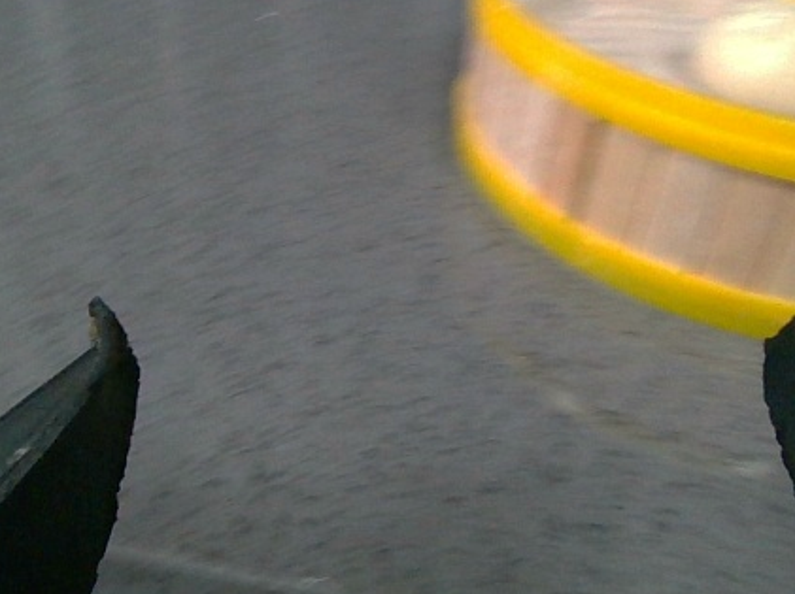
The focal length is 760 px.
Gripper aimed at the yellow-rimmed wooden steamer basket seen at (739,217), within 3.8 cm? No
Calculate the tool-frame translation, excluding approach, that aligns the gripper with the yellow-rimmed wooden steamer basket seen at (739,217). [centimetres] 8.6 cm to the right, 3.6 cm down
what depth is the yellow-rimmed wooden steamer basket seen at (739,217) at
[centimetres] 19.8 cm
